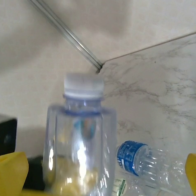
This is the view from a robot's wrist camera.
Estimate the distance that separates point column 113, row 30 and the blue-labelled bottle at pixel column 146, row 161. 0.526 m.
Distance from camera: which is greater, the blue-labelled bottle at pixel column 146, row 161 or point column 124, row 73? Point column 124, row 73.
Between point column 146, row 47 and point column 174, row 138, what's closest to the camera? Point column 174, row 138.
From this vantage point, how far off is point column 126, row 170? 0.319 m.
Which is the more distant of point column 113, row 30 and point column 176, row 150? Point column 113, row 30.
